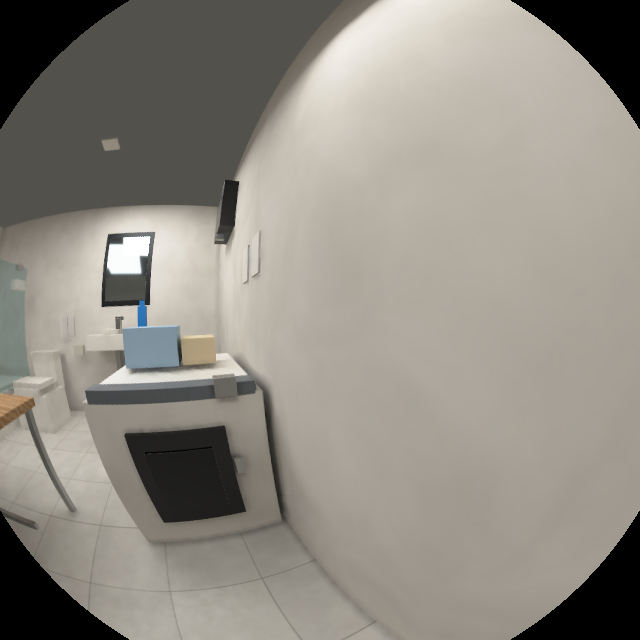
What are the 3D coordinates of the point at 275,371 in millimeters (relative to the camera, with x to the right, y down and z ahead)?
(-166, 192, 812)

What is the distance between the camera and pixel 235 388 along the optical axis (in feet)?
2.635

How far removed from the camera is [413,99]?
0.227 metres

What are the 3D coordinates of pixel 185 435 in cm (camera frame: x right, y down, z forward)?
(-52.4, 45.0, 68.4)

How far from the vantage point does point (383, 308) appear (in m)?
0.350

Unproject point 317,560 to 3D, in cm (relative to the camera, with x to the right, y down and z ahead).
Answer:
(-1.2, 113.2, 61.7)

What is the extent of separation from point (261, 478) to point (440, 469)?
93.4 cm

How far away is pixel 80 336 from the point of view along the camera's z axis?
65.10 inches

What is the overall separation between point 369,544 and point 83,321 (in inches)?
134.09

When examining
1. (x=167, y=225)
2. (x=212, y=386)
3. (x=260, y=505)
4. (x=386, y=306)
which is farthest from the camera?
(x=167, y=225)

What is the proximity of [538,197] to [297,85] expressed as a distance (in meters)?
1.122

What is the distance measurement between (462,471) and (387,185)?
45.1cm

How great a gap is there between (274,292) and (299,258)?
222 mm

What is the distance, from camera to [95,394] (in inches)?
20.13

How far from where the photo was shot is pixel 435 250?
260mm

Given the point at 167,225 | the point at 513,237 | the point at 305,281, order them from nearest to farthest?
1. the point at 513,237
2. the point at 305,281
3. the point at 167,225

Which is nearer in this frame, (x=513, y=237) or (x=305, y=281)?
(x=513, y=237)

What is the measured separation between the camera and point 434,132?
21.9 cm

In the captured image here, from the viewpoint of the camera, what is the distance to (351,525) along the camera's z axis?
0.418 meters

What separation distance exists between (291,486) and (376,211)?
3.348 ft

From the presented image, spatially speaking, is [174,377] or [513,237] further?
[174,377]

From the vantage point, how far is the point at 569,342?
11.9cm

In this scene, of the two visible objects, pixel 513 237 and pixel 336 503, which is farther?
pixel 336 503
